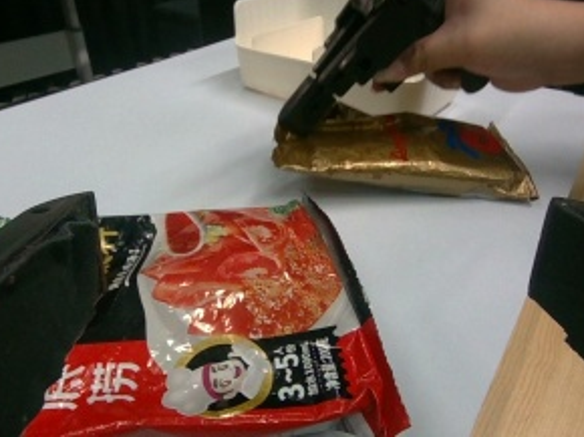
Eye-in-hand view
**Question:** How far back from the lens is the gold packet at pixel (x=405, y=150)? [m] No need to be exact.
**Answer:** 0.31 m

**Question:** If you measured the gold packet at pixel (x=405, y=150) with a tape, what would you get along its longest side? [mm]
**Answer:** 185 mm

